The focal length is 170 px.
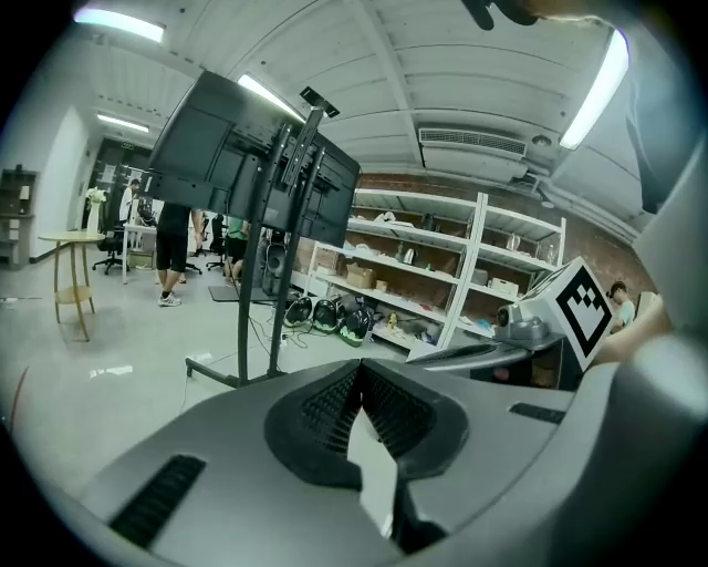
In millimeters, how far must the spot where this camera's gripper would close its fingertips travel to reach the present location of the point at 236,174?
929

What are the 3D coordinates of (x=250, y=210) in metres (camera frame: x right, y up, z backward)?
(-0.491, 0.331, -0.677)

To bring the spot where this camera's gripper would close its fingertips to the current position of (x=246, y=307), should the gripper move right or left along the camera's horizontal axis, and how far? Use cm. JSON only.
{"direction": "left", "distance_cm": 52.3}

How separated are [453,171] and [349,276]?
2.166m

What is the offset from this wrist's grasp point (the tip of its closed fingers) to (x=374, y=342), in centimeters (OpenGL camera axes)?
(23.6, -72.8, -193.6)

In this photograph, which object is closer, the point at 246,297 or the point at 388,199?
the point at 246,297

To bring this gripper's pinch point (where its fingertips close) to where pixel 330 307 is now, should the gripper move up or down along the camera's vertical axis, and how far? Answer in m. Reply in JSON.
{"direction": "down", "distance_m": 0.245}

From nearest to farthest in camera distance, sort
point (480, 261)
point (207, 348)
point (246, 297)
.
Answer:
point (246, 297) → point (207, 348) → point (480, 261)

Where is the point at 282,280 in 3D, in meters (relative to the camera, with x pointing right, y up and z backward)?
(-0.386, 0.003, -0.850)

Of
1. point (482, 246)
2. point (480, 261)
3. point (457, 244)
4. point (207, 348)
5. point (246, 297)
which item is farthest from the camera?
point (480, 261)

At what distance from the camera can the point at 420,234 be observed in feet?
5.764

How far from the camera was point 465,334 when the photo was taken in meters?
2.024

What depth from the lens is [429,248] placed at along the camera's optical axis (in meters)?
2.309

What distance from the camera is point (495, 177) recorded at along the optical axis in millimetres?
1675

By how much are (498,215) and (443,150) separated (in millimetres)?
1066

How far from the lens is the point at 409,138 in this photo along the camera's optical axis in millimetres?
1760

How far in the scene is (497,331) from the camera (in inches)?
5.91

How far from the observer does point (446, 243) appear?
1833 mm

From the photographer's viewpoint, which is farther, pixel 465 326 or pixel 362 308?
pixel 362 308

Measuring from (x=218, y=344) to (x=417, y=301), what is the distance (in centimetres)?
243.6

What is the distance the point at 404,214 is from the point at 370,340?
6.297 ft

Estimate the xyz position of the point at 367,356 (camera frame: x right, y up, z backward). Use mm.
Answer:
(134, -800, -1700)

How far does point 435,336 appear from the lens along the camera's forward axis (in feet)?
7.099

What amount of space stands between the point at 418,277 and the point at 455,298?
82.5 cm

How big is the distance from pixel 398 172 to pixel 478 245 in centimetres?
185.5

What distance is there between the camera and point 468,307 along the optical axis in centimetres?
208.0
